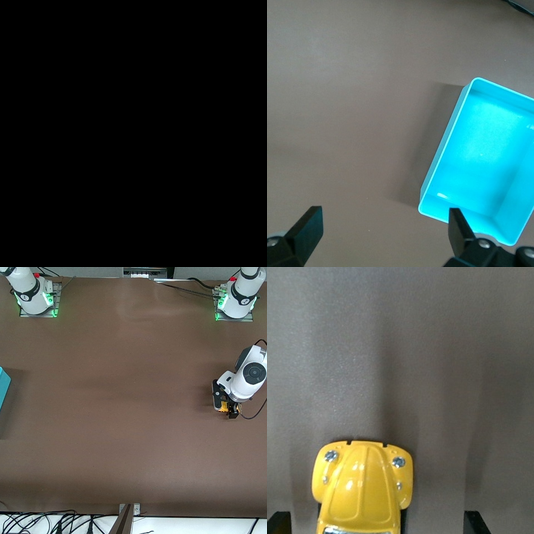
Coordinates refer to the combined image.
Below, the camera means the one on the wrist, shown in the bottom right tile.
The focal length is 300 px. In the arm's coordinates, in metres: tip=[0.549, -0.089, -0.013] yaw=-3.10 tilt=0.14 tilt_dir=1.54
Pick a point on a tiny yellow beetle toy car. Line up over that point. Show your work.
Tiny yellow beetle toy car: at (360, 513)
Going straight down, the gripper lands at: (378, 517)
Error right in the image ≈ -0.005 m
Error up in the image ≈ 0.023 m
Image right, in the arm's axes = (cos(yaw), sin(yaw)) = (cos(-3.10), sin(-3.10)) = (-0.999, -0.042)
Image up, in the arm's axes = (-sin(yaw), cos(yaw)) = (0.042, -0.999)
Move = error right × image right + error up × image up = -0.005 × (-0.999, -0.042) + 0.023 × (0.042, -0.999) = (0.006, -0.023) m
Goal = tip + move = (0.549, -0.089) + (0.006, -0.023) = (0.555, -0.112) m
Length of the move = √(0.006² + (-0.023)²) = 0.024 m
Lined up before moving (within 0.02 m)? 0.024 ≥ 0.02, so no
